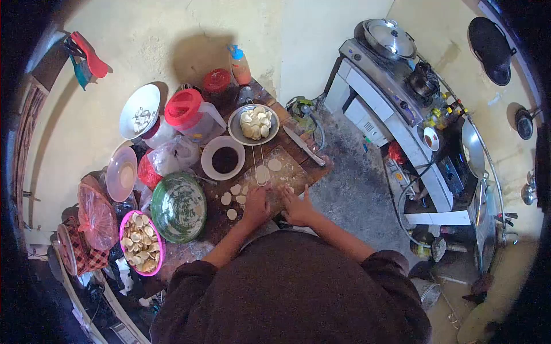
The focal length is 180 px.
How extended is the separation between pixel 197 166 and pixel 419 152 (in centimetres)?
125.0

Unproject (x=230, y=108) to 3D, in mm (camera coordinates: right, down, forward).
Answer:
(-187, -226, 637)

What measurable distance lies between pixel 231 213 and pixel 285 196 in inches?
7.63

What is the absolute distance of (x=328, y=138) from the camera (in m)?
1.521

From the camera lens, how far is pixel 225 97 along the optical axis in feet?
2.023

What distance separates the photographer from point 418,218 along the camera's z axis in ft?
4.117

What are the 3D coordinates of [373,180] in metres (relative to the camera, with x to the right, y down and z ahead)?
(0.850, 0.115, 1.437)

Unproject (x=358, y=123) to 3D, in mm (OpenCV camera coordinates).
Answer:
(743, -415, 1496)

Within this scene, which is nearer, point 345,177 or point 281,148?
point 281,148

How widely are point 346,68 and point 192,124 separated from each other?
1098 mm

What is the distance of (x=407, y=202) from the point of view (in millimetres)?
1311

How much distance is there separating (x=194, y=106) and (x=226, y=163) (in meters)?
0.233

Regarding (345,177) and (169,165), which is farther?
(345,177)

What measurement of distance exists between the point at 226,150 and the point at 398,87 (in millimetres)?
1059

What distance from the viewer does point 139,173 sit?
1.721ft

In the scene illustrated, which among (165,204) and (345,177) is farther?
(345,177)

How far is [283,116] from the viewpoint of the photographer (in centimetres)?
68.4

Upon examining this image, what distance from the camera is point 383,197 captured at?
1401mm

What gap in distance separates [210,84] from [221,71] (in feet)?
0.220

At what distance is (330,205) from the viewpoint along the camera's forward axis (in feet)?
4.563

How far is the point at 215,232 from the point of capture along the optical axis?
22.43 inches
